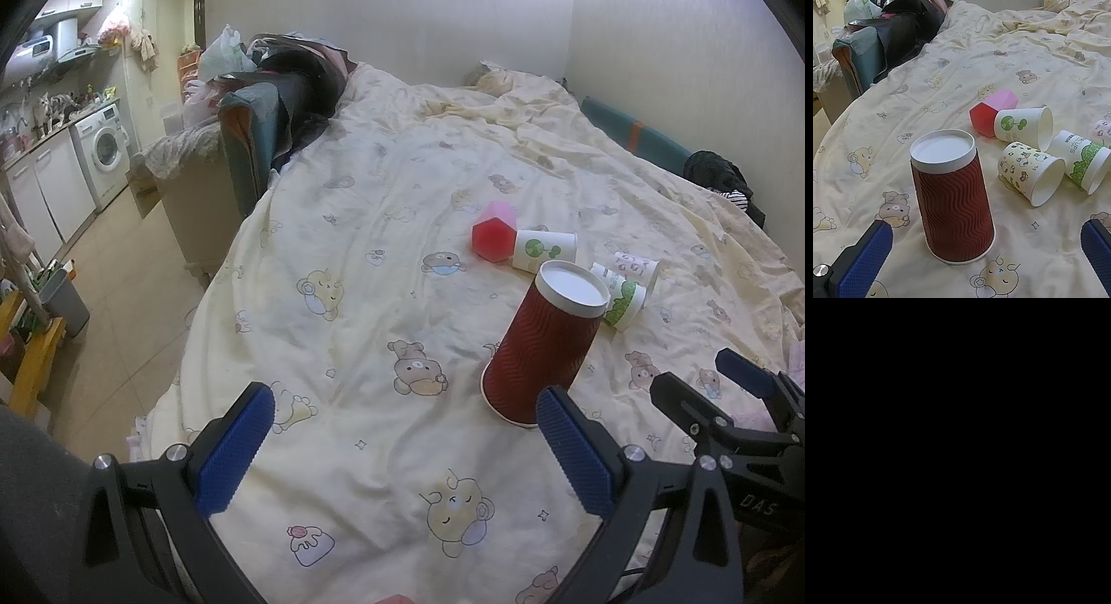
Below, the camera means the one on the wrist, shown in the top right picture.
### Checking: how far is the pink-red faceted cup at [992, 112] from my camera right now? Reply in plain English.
14.9 inches.

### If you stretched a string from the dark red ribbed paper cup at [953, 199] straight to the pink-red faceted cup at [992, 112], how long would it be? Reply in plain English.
That's roughly 8.7 inches.

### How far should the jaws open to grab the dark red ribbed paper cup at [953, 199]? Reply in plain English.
Approximately 2.5 inches.

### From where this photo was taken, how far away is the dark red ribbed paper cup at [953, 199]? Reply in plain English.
Roughly 7.6 inches.

